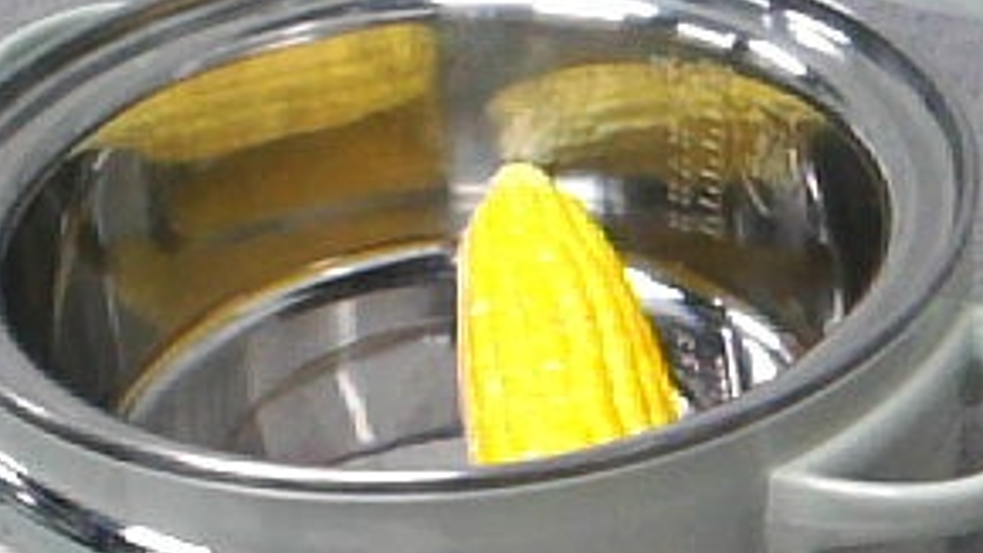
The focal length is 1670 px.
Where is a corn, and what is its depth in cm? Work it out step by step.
Location: (557, 334)
Edge pixels: (460, 324), (636, 289)
Span in pixels = √((636 − 460)² + (324 − 289)²) = 179 px
True span ≈ 4.5 cm
Depth = focal length × true span ÷ span in pixels = 1670 × 4.5 ÷ 179 = 42.0 cm
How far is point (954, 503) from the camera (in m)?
0.30
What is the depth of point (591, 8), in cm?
45.1
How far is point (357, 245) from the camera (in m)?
0.48
